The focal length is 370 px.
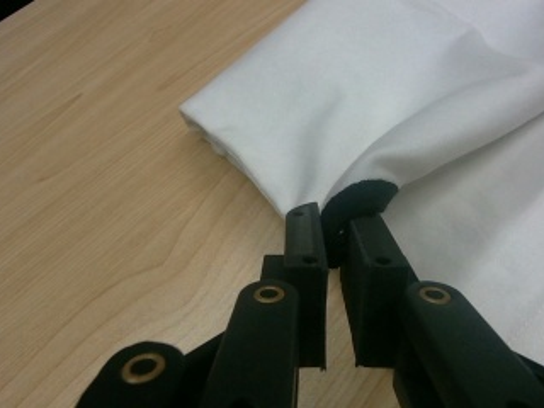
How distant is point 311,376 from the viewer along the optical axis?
13.0 centimetres

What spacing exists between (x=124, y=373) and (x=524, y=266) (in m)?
0.136

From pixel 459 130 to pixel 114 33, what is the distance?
0.287 metres

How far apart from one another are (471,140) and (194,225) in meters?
0.124

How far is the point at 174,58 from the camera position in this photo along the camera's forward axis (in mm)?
262

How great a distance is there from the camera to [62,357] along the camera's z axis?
0.161 metres

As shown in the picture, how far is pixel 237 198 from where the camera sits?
7.13 inches

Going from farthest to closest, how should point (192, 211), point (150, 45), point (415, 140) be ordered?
point (150, 45)
point (192, 211)
point (415, 140)

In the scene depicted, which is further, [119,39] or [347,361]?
[119,39]

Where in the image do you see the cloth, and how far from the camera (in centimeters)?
(408, 94), 16.0 centimeters

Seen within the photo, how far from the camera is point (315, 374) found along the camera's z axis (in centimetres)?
13.0

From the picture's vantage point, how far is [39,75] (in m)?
0.297

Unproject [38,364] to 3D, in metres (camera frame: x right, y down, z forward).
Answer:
(-0.099, 0.068, 0.162)

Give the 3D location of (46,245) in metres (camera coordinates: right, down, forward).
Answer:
(-0.116, 0.022, 0.198)

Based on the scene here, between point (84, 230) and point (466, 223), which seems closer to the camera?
point (466, 223)

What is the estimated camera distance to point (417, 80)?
16.2 centimetres

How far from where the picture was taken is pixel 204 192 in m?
0.188

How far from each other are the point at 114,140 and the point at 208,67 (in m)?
0.076
